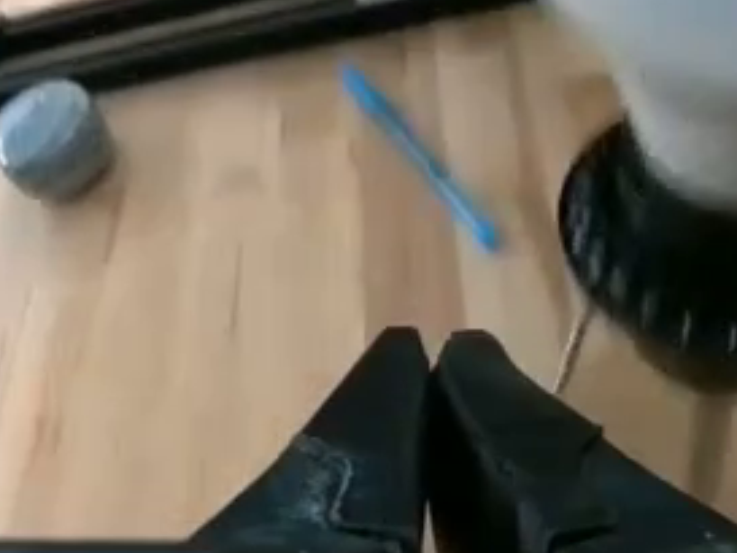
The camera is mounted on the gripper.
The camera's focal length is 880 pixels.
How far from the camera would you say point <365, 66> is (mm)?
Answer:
479
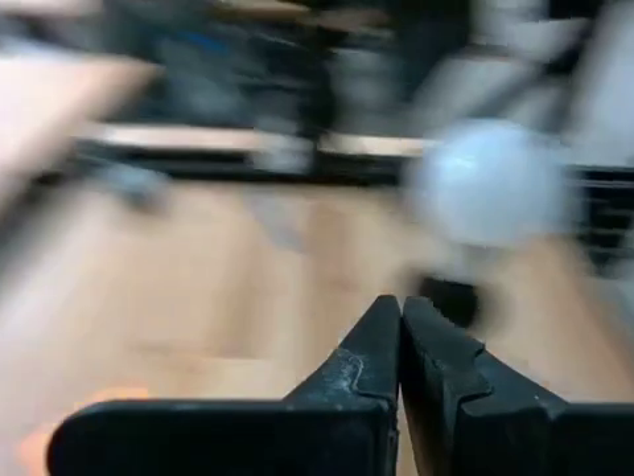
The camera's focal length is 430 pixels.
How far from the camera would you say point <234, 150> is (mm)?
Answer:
733
